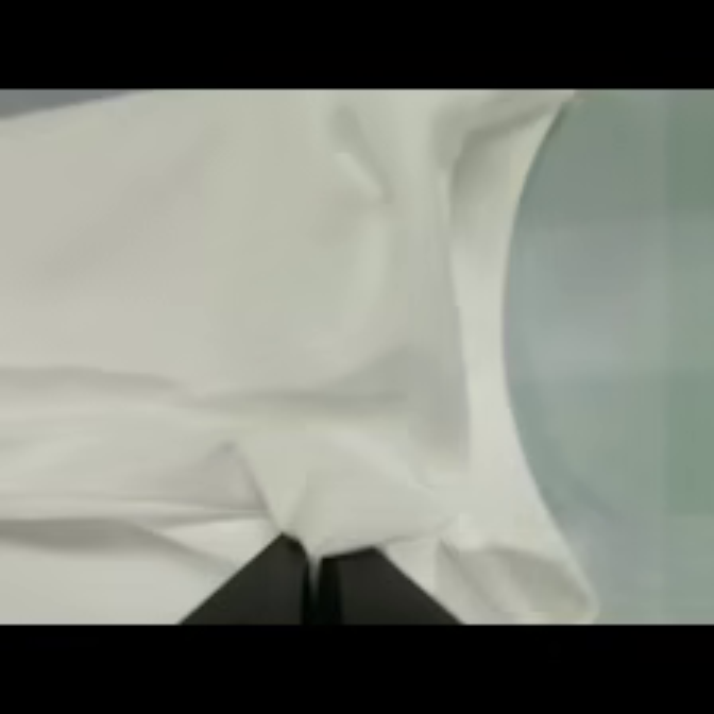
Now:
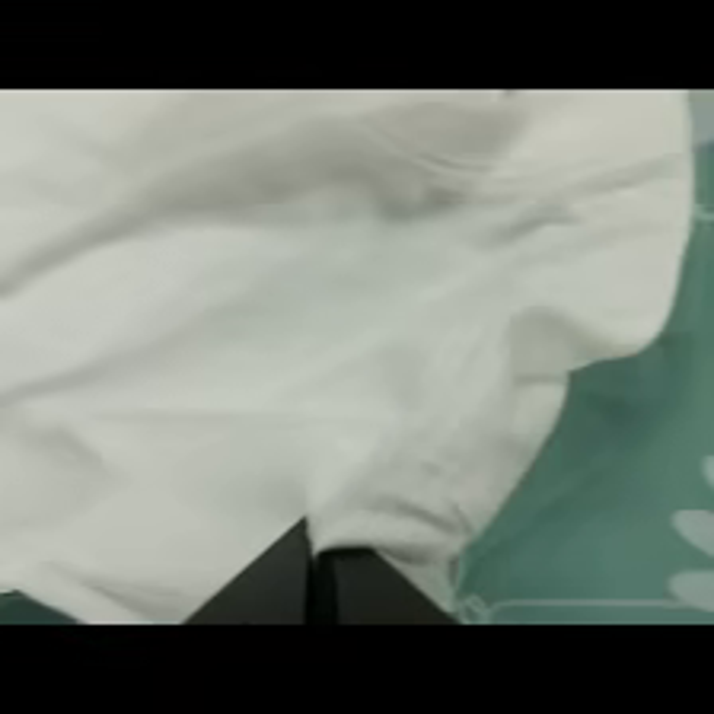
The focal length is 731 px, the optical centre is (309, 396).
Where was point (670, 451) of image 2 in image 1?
out of view
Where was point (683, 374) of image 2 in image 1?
out of view
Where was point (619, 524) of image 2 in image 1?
out of view
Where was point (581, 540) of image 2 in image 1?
out of view
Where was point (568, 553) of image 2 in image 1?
out of view
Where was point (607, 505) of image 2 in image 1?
out of view
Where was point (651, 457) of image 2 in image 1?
out of view
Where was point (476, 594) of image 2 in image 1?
out of view
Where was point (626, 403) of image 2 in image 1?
out of view
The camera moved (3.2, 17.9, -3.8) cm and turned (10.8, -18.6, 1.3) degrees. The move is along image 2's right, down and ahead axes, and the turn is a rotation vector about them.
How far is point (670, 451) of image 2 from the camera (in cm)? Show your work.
In image 1: out of view, so can't triangulate
Depth by eye ≈ 22.8 cm
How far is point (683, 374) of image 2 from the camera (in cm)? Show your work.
In image 1: out of view, so can't triangulate
Depth by eye ≈ 22.2 cm
